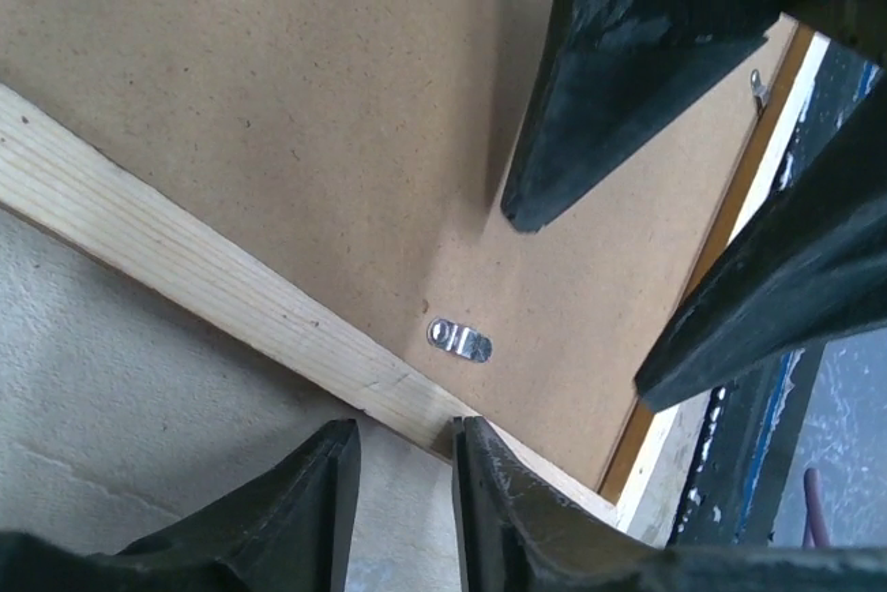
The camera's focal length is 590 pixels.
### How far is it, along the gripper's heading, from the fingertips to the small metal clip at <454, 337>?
Roughly 23 mm ahead of the tips.

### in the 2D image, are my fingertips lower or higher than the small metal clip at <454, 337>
The fingertips are lower in the 2D image.

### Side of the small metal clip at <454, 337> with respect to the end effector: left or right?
Hmm, right.

